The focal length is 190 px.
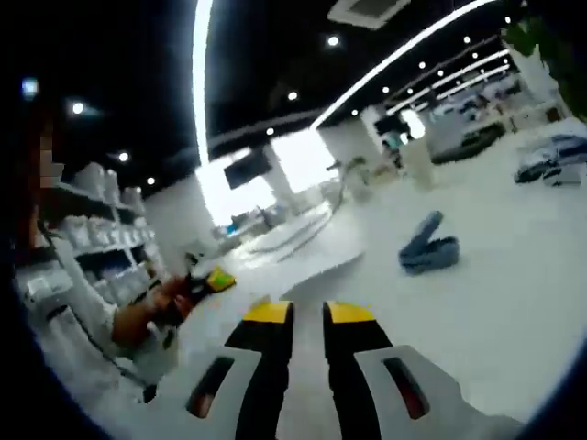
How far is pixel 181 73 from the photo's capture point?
160.9cm

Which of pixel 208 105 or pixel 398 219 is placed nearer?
pixel 398 219

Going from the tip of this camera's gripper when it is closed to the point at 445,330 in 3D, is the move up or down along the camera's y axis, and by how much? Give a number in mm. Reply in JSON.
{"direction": "down", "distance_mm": 38}

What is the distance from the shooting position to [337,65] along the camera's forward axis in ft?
9.797

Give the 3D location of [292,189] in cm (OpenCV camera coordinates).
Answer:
(-33.3, -63.1, 494.2)

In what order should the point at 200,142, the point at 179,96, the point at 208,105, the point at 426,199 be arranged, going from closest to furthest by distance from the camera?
the point at 426,199, the point at 179,96, the point at 208,105, the point at 200,142

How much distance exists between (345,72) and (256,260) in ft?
14.197

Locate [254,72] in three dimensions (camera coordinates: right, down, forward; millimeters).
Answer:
(-801, -2231, 2419)

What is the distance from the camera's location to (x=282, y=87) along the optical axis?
10.473 ft

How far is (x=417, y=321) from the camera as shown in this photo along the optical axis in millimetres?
133

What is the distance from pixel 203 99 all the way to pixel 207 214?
2733mm

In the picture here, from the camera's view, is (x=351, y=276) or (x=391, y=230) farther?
(x=391, y=230)

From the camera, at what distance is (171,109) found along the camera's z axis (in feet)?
7.029

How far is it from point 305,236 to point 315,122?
5.400 m

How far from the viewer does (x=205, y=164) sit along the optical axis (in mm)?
4246

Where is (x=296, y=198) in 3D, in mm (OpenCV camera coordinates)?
(-214, -393, 4906)

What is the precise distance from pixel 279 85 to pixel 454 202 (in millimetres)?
3734

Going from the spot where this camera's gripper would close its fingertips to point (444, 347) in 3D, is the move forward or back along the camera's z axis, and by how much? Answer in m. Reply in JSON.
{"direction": "back", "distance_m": 0.037}

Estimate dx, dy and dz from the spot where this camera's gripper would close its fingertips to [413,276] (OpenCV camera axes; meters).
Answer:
(0.117, 0.019, 0.071)

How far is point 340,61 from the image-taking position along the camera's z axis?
2876 millimetres

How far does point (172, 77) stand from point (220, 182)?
2964 millimetres

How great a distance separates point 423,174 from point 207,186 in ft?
15.225

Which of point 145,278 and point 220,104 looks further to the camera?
point 220,104

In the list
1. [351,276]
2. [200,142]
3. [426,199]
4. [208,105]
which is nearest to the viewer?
[351,276]

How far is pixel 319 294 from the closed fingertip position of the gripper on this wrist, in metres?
0.147

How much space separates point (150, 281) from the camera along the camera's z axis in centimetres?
186.3

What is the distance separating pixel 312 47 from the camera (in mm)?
2233
